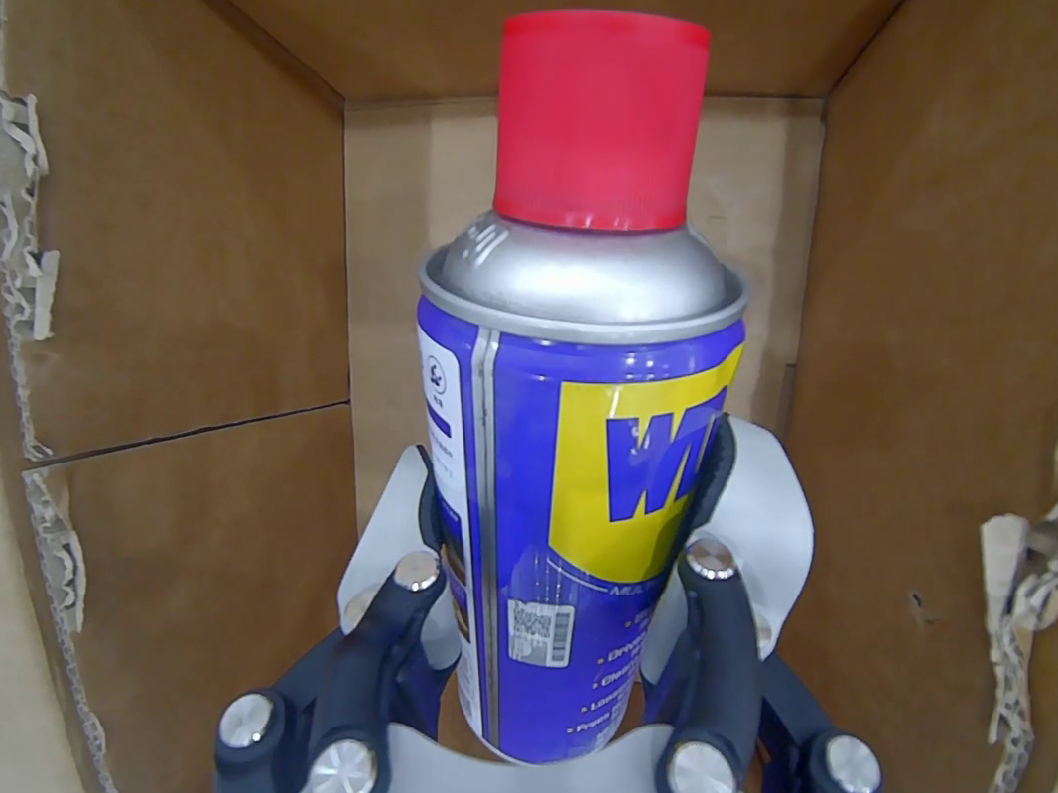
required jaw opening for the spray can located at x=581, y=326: 5.4 cm
